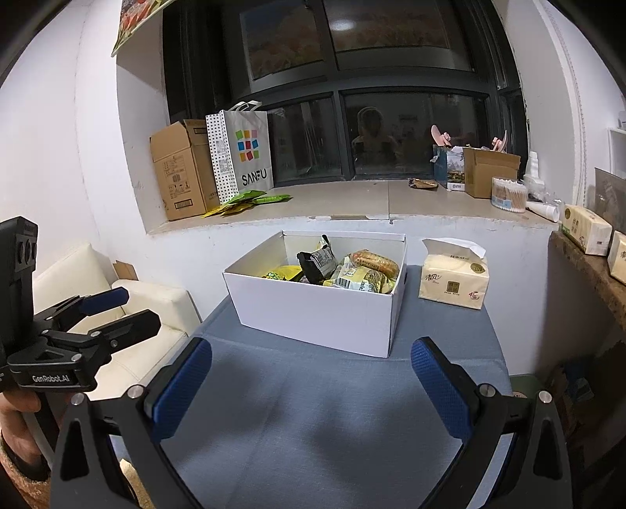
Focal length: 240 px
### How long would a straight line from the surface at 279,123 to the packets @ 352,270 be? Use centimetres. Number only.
98.2

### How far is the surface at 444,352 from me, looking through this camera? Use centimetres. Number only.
31.9

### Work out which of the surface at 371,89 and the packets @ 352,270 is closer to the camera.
packets @ 352,270

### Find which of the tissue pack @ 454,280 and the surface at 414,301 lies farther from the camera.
surface at 414,301

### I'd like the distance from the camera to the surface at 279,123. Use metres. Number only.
1.012

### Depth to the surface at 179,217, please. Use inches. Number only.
35.7

